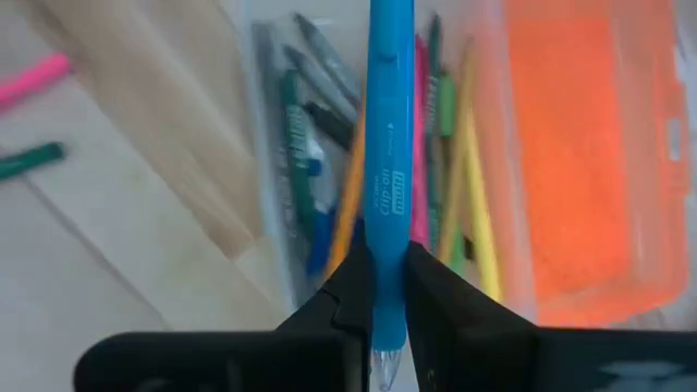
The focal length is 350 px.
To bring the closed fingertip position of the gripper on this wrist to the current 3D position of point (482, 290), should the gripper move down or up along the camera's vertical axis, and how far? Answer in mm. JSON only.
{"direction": "down", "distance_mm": 35}

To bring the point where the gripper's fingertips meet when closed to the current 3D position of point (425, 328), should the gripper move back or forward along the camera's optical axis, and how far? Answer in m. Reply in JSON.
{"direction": "back", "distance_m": 0.036}

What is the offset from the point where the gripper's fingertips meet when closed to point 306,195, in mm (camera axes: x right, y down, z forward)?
(-33, -20, 73)

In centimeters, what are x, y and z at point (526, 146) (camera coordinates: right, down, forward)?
(11.8, -3.4, 23.5)

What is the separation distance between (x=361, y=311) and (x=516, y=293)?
169mm

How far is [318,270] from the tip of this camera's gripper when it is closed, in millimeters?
86

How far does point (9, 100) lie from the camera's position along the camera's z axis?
0.524 feet

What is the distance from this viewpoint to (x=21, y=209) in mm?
163

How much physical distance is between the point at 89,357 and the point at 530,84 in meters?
0.264

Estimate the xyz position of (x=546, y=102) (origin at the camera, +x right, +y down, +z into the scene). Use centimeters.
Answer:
(13.3, -6.4, 23.8)

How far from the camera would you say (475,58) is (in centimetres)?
20.2

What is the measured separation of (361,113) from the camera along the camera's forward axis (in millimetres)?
193

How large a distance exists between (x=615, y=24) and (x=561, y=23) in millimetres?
44

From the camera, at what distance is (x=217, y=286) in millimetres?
188

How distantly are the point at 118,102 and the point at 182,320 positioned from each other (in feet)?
0.377

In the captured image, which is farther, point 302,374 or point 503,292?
point 503,292

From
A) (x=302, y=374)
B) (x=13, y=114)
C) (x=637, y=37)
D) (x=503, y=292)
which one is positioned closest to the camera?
(x=302, y=374)

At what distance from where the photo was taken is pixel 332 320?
0.201 ft

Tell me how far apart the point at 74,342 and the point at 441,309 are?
0.191 meters

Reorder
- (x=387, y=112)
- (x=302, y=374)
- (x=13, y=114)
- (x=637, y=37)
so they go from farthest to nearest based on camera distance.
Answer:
(x=637, y=37) > (x=13, y=114) > (x=387, y=112) > (x=302, y=374)

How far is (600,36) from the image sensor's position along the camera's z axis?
0.248 m

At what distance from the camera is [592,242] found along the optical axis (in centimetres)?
25.3

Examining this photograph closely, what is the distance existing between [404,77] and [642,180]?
0.262 meters

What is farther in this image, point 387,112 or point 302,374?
point 387,112

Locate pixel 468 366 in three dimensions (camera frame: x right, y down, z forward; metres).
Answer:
(0.018, 0.026, 0.054)

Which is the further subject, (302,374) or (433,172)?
(433,172)

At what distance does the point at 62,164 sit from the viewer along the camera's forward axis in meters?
0.167
